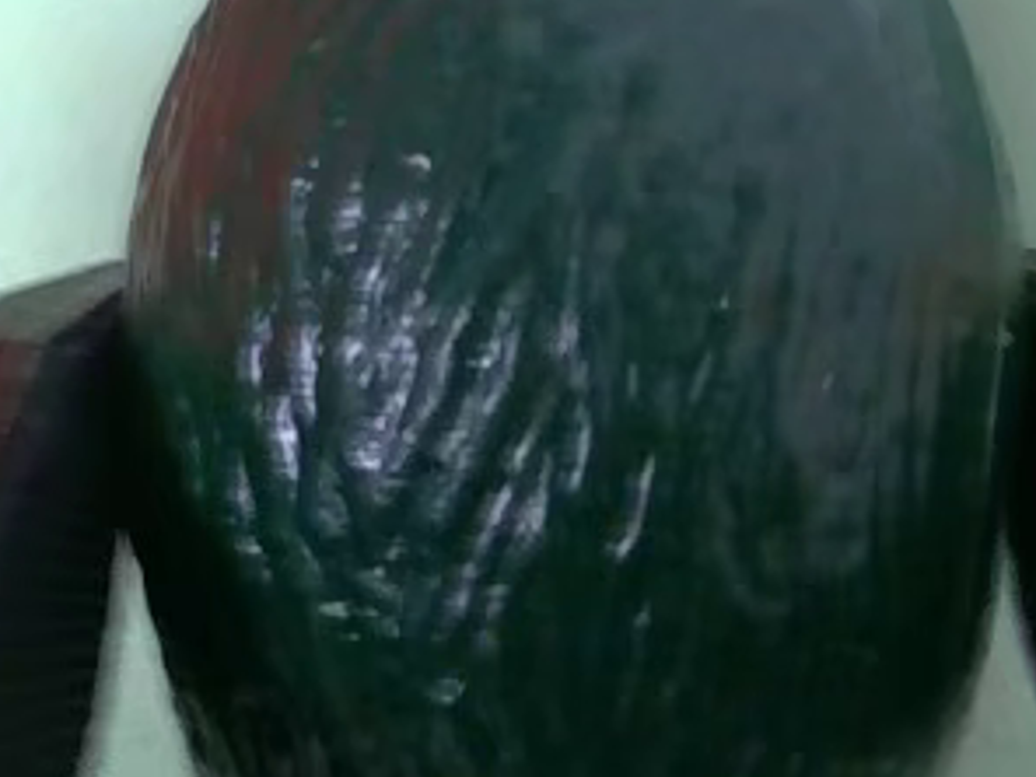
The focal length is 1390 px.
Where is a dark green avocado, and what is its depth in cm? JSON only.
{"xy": [575, 260], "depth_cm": 6.8}
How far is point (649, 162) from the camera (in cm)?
6.9
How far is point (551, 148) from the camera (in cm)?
7.0
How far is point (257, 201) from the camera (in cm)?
7.4
